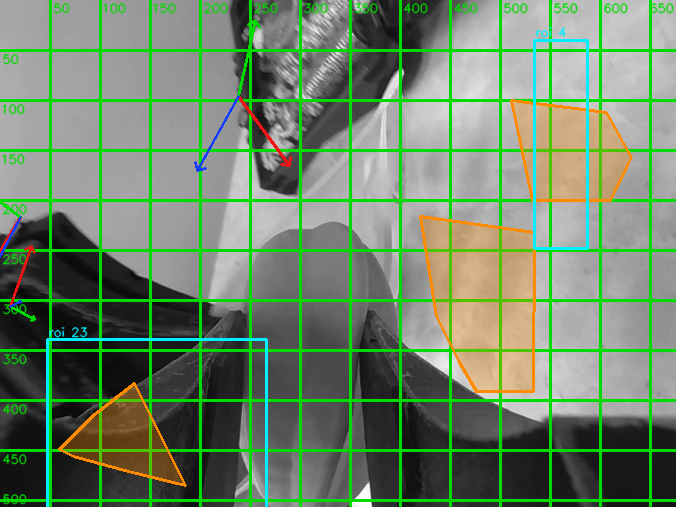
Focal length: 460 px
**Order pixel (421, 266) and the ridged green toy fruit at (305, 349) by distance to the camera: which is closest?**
The ridged green toy fruit at (305, 349)

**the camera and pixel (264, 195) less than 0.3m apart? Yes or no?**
No

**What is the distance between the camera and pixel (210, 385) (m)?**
0.088m

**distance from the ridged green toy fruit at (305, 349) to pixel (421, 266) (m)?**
0.257m

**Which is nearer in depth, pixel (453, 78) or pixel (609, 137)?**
Pixel (609, 137)

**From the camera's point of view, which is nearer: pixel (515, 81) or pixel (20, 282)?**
Pixel (20, 282)

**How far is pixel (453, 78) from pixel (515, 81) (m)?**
0.059m

